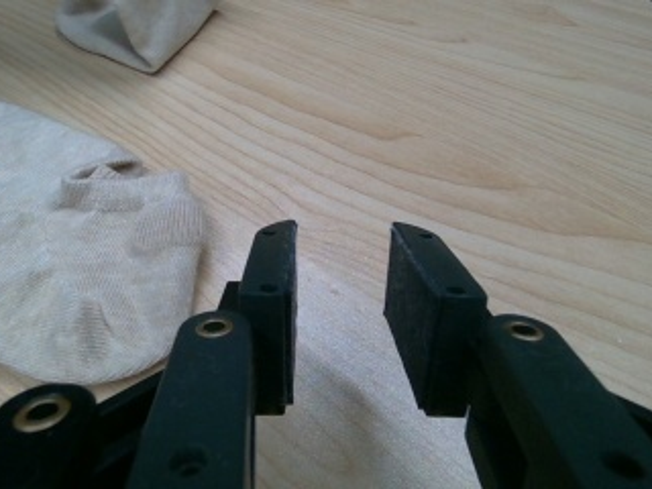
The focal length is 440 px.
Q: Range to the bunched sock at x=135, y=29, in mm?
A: about 212 mm
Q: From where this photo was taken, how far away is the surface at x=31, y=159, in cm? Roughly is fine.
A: about 17 cm
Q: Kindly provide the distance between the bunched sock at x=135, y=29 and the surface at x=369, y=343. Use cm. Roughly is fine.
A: about 19 cm
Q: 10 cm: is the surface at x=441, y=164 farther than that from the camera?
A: yes
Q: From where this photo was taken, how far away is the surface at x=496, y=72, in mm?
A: about 233 mm
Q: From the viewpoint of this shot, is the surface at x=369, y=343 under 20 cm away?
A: yes
